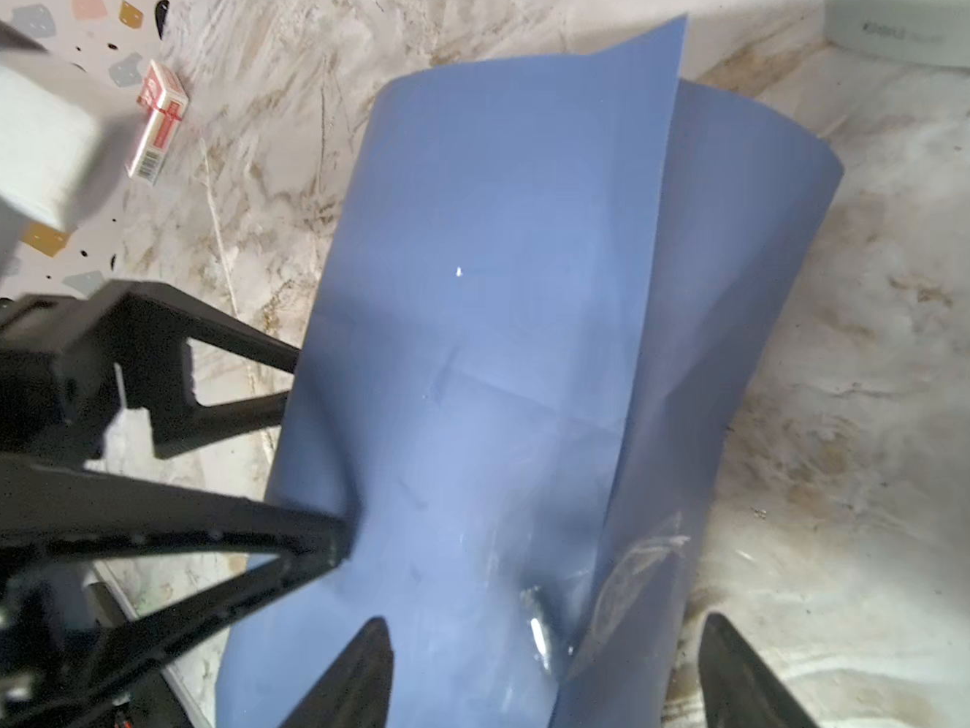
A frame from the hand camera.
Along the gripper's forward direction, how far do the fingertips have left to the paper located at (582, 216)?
47 mm

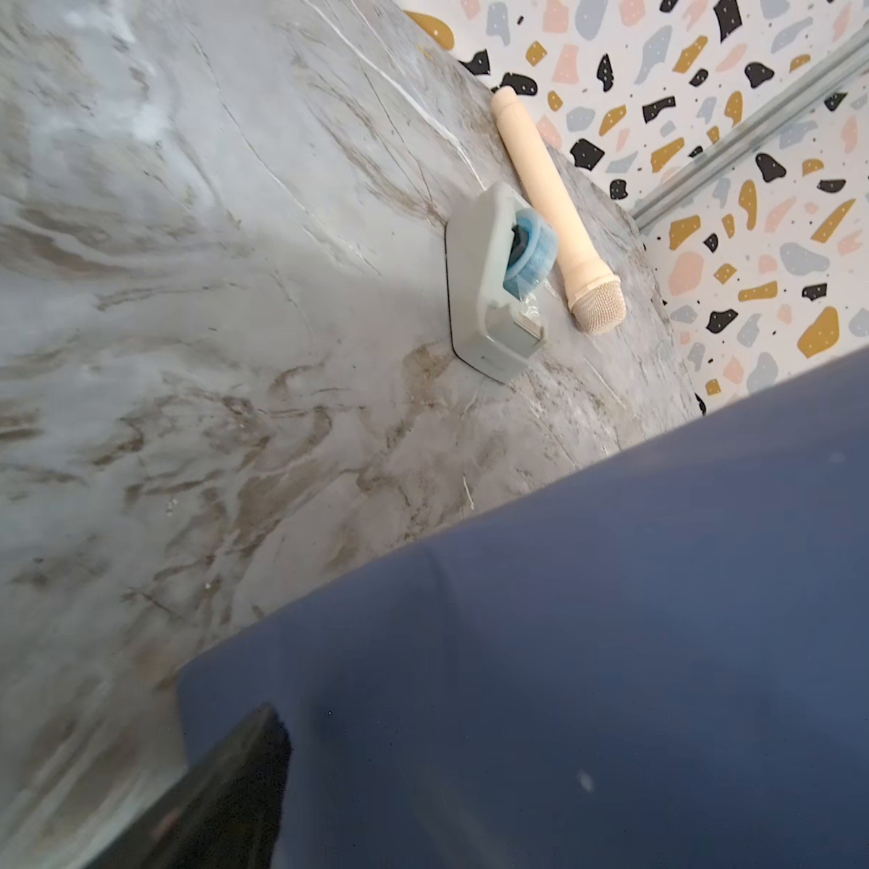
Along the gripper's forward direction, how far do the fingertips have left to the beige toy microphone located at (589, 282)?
383 mm

